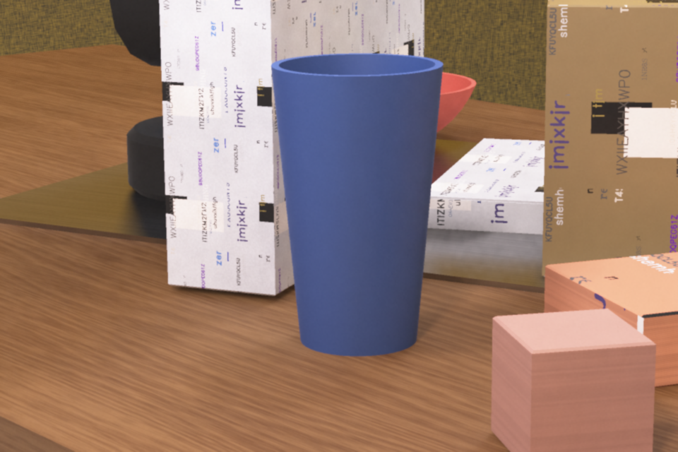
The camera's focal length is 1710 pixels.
The cup at (x=357, y=193) is how far from the camera? I need it in m. Reply in plain English.
The cup at (x=357, y=193) lies at roughly 0.649 metres from the camera.
In terms of depth, which comes first from the camera: the block at (x=572, y=383) or the spot at pixel (x=485, y=222)? Reply in plain English.
For the block at (x=572, y=383) versus the spot at pixel (x=485, y=222), closer to the camera is the block at (x=572, y=383).
whether the spot at pixel (x=565, y=406) is farther from the viewer than the spot at pixel (x=346, y=307)
no
